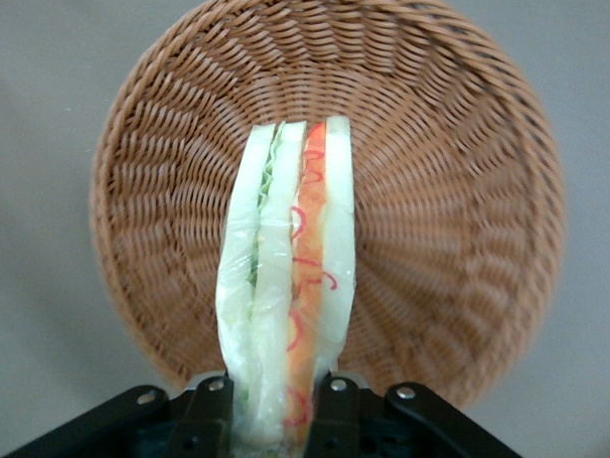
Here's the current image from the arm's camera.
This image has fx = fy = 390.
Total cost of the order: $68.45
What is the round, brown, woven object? A wicker basket
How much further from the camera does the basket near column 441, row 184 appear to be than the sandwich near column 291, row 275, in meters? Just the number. 0.108
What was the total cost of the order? The total cost of the order was $68.45.
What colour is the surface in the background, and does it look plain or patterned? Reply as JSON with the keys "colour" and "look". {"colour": "grey", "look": "plain"}
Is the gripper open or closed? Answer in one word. Closed
